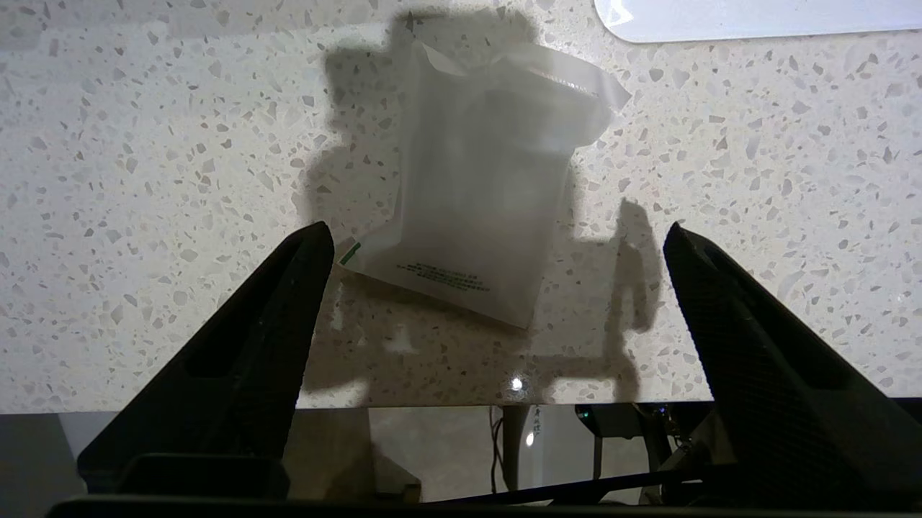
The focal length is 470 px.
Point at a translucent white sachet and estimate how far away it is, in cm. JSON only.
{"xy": [482, 194], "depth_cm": 13.8}
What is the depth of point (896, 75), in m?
0.144
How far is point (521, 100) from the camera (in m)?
0.130
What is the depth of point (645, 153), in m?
0.154
